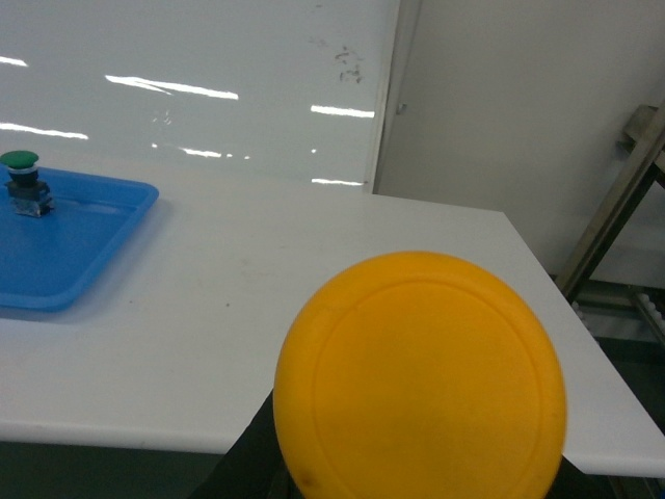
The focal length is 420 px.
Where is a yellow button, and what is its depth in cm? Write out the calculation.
Pixel: (419, 382)
Endpoints: (276, 375), (560, 375)
Apparent span = 560 − 276 = 284 px
Actual span ≈ 4.4 cm
Depth = focal length × actual span ÷ apparent span = 420 × 4.4 ÷ 284 = 6.5 cm
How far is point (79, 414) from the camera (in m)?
0.347
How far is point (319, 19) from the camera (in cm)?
71.1
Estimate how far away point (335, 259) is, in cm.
58.3
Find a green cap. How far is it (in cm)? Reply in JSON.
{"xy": [17, 160], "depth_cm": 50.1}
